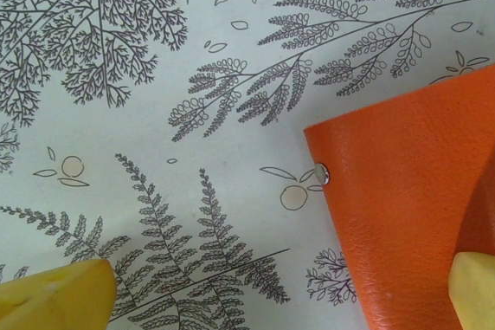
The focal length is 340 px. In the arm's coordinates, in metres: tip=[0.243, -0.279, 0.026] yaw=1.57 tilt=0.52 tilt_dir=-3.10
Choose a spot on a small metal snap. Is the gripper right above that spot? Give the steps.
Small metal snap: at (321, 172)
Going straight down, the gripper lands at: (282, 260)
Gap right in the picture ≈ 0.012 m
Gap up in the picture ≈ 0.028 m
Picture right, in the arm's axes = (cos(yaw), sin(yaw)) = (cos(1.57), sin(1.57)) = (0.001, 1.000)
Picture up, in the arm's axes = (-sin(yaw), cos(yaw)) = (-1.000, 0.001)
Move = gap right × picture right + gap up × picture up = 0.012 × (0.001, 1.000) + 0.028 × (-1.000, 0.001) = (-0.028, 0.012) m
Target = tip + move = (0.243, -0.279) + (-0.028, 0.012) = (0.215, -0.267) m
Length of the move = √((-0.028)² + 0.012²) = 0.030 m
Lined up (within 0.02 m)? 0.030 ≥ 0.02, so no
